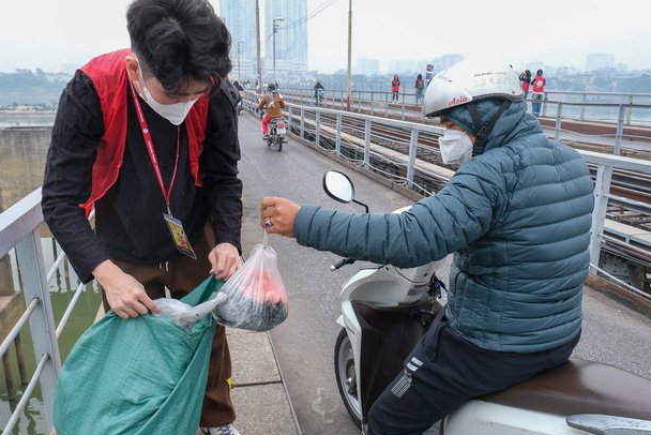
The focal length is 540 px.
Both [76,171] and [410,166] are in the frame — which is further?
[410,166]

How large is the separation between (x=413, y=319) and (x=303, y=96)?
148 feet

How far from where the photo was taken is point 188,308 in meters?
1.79

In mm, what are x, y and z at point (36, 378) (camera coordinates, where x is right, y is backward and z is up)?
(-1195, -2241, -668)

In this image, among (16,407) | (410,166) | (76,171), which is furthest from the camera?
(410,166)

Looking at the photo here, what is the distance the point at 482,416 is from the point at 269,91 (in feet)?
54.9

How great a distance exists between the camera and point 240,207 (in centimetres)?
225

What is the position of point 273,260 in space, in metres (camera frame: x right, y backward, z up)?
(-0.18, -1.91, -0.15)

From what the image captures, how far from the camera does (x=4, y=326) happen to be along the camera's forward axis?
1884 cm

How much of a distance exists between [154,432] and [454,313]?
1.04 meters

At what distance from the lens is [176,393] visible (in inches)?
66.8

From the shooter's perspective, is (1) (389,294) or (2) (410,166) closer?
(1) (389,294)

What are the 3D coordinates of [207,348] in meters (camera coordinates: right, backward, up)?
(-0.40, -1.85, -0.45)

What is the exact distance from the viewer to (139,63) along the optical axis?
1.59 metres

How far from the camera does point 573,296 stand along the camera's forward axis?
1750mm

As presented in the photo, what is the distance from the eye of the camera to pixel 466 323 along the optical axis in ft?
5.84

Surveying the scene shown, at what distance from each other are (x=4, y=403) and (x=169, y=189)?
53.9 feet

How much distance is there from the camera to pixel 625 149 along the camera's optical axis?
41.3ft

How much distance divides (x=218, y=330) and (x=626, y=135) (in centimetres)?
1396

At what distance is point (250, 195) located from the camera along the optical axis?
31.1ft

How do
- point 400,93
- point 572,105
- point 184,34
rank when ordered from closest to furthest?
point 184,34 → point 572,105 → point 400,93

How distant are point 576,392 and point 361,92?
28798mm

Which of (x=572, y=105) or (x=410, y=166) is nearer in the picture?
(x=410, y=166)
